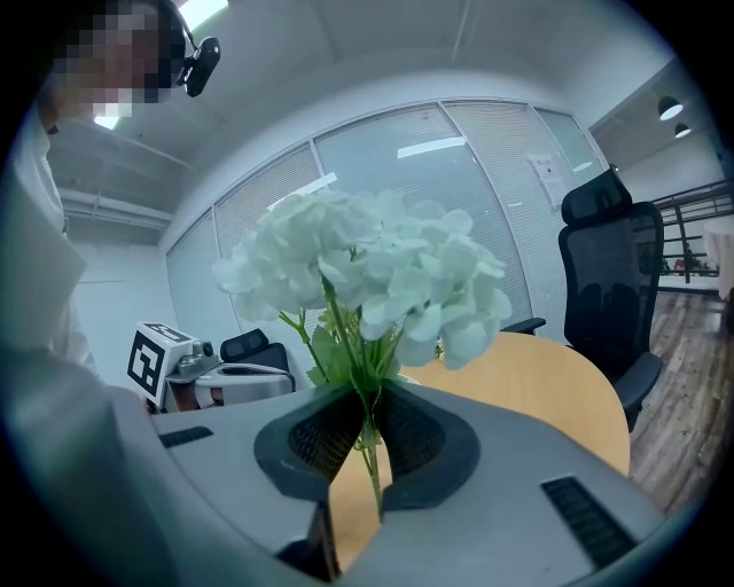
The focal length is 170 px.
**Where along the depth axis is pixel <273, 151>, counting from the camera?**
~1107 millimeters.

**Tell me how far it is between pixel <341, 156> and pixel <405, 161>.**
~460 millimeters.

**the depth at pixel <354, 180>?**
~1056 millimeters.

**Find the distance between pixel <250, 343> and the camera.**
~1083 millimeters.

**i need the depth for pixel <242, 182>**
~1162 millimeters.

